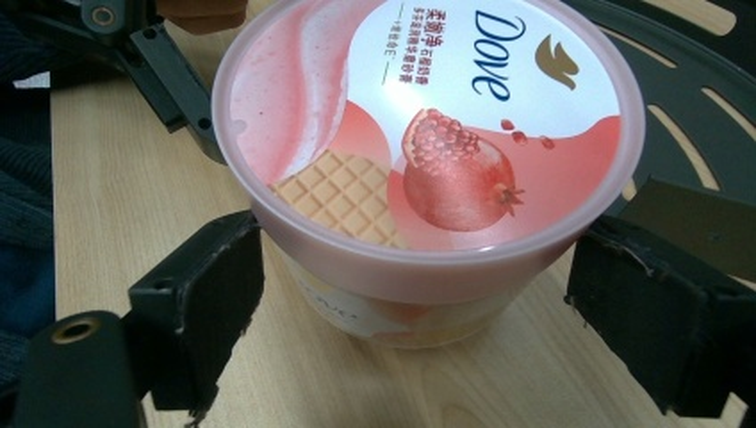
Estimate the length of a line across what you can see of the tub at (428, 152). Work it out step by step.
Real span: about 7.1 cm
Edges: (234, 173), (632, 173)
Span in pixels = 632 - 234 = 398 px
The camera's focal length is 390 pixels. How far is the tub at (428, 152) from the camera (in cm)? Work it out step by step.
Distance = focal length * real span / span in pixels = 390 * 7.1 / 398 = 7.0 cm
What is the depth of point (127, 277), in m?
0.170
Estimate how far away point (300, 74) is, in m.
0.082
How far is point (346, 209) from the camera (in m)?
0.066
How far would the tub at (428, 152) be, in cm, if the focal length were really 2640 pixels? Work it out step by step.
Distance = focal length * real span / span in pixels = 2640 * 7.1 / 398 = 47.1 cm
